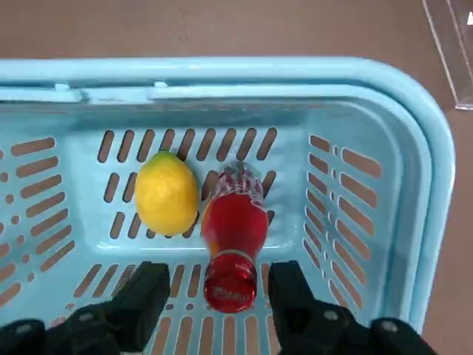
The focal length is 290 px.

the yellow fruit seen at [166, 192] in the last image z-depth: 268 mm
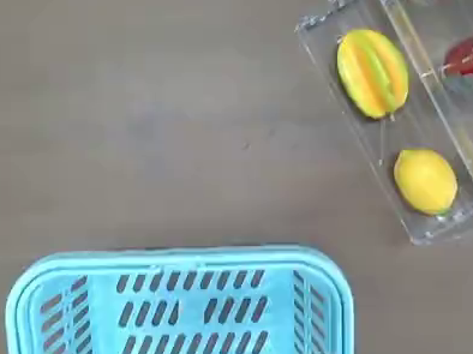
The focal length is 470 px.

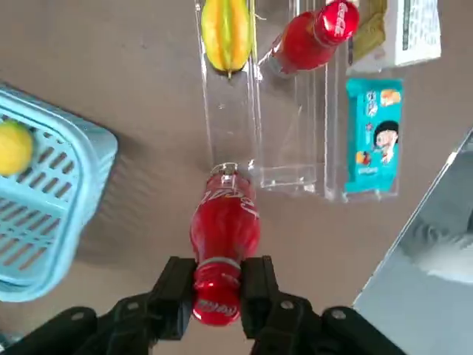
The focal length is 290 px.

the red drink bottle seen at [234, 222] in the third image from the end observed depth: 188 mm
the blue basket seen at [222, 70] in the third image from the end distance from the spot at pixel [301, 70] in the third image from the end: 33 mm
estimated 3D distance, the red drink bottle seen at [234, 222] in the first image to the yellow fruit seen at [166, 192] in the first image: 104 mm
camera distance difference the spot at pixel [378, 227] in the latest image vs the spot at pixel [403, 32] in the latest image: 318 mm
